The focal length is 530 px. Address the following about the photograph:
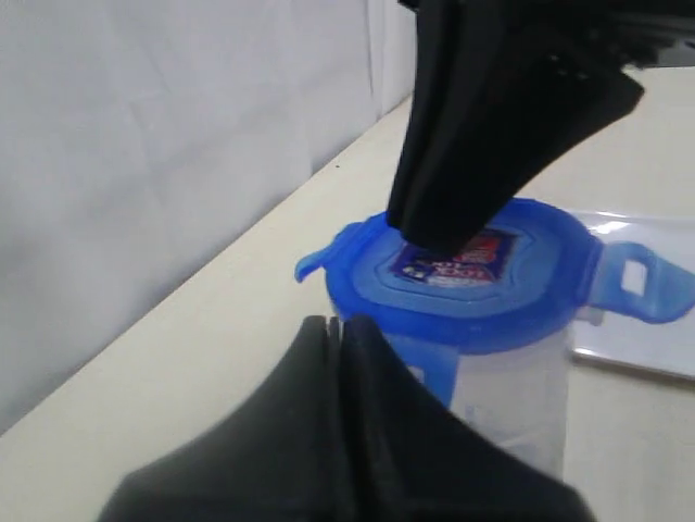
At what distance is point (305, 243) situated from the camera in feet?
1.862

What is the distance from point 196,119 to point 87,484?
0.347 metres

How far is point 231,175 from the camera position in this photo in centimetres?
60.3

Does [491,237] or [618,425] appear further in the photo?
[618,425]

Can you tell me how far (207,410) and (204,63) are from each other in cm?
35.0

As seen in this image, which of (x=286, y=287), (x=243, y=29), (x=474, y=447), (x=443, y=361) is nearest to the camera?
(x=474, y=447)

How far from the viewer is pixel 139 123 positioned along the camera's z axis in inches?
19.46

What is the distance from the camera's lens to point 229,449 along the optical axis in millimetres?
65

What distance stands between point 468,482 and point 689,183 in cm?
58.1

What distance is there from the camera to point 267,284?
511 millimetres

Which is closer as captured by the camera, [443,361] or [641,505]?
[443,361]

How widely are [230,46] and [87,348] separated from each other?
1.109ft

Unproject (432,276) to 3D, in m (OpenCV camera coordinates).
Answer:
(0.027, 0.013, 0.168)

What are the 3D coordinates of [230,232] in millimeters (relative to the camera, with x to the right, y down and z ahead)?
(-131, -5, 610)

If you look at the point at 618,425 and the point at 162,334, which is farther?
the point at 162,334

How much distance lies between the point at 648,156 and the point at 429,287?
21.54 inches

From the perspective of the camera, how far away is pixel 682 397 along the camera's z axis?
12.59 inches

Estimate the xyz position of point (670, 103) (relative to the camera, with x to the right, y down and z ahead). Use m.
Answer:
(0.435, -0.177, 0.724)

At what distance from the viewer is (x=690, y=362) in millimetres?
339

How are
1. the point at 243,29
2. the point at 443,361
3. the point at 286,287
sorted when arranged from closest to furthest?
the point at 443,361 → the point at 286,287 → the point at 243,29

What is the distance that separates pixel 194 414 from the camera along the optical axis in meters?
0.379

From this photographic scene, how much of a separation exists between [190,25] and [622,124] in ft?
1.755

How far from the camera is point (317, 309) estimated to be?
18.15 inches
